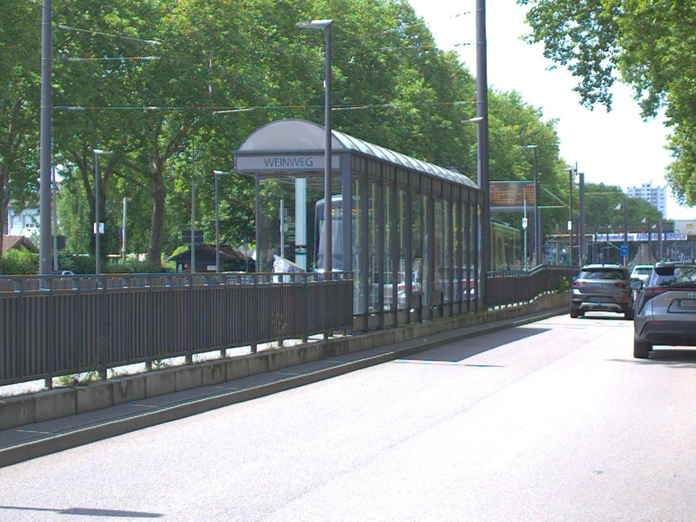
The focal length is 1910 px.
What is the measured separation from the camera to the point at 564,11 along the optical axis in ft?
213

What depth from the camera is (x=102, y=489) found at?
12439mm

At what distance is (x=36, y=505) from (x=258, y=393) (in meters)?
8.56

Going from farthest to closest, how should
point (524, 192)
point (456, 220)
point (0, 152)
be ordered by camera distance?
point (0, 152) → point (524, 192) → point (456, 220)

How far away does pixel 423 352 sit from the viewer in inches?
1190

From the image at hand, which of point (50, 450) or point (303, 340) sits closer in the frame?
point (50, 450)

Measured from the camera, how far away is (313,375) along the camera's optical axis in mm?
23179

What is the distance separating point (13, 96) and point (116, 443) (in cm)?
5214

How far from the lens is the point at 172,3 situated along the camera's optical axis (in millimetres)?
78342

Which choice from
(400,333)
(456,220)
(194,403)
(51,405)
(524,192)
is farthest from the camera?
(524,192)

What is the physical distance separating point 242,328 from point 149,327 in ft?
11.4

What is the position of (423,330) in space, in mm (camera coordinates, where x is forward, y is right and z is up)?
(33240, 1309, -1205)

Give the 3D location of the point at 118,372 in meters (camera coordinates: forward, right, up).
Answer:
(17.26, -2.08, -1.00)

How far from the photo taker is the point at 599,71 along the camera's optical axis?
65.1 meters

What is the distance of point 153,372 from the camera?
19.0 m

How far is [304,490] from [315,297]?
42.1ft

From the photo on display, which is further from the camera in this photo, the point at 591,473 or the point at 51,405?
the point at 51,405

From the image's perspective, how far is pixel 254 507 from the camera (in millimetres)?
11770

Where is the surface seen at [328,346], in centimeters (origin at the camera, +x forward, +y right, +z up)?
(2561, -26, -115)

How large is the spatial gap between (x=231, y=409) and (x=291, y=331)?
17.4 ft

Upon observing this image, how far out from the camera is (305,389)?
22.0 metres

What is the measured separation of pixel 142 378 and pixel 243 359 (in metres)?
3.67

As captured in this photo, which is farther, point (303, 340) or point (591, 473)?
point (303, 340)
